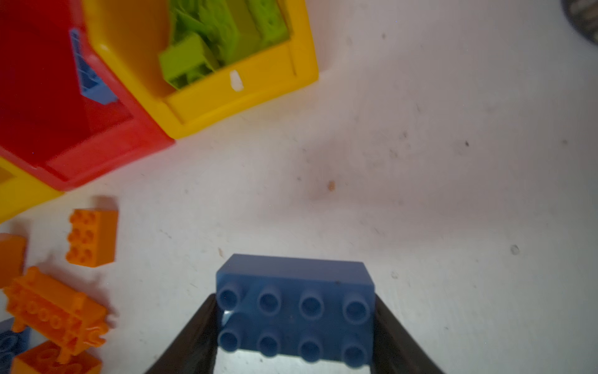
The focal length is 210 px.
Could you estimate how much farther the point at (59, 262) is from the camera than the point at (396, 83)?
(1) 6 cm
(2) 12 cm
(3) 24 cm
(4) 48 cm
(1) 6 cm
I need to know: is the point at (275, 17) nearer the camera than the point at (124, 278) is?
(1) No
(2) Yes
(2) Yes
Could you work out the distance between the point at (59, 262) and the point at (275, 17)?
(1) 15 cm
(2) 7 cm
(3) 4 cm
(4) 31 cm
(4) 31 cm
